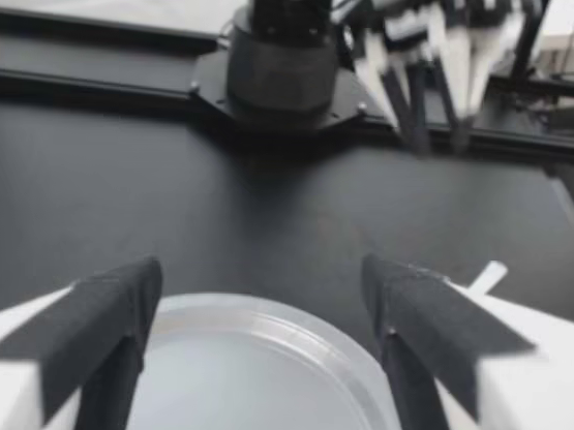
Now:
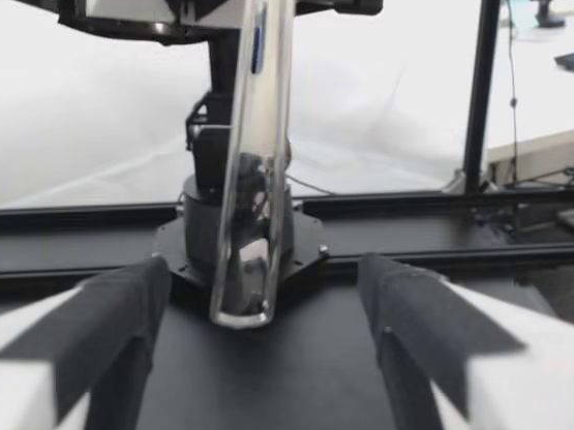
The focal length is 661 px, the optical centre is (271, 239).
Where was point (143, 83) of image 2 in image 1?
out of view
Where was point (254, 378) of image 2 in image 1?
[277, 216]
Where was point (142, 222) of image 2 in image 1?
[180, 50]
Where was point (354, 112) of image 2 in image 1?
out of view
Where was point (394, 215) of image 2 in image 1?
[434, 86]
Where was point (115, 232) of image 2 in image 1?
[152, 54]
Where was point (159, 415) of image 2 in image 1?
[183, 234]
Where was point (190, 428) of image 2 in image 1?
[211, 250]
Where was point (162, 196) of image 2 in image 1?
[203, 27]
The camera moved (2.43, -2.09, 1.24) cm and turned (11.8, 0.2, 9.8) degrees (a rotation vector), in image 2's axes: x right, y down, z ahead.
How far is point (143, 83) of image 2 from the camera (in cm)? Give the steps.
Match in image 1: out of view, so can't triangulate
Depth by eye ≈ 96.0 cm
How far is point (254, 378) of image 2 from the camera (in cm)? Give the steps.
Match in image 1: (277, 216)
Lens distortion: small
Without the rotation = (277, 216) rotated by (-11.8, -0.2, -9.8) degrees = (282, 352)
Shift in x = 282 - 254 = 28 px
Pixels from centre = 282 - 271 = 11 px
Depth = (focal length * move right - pixels from centre * move ahead) / shift = (661 * 2.43 - 11 * 1.24) / 28 = (1606.23 - 13.64) / 28 = 1592.59 / 28 = 56.9 cm
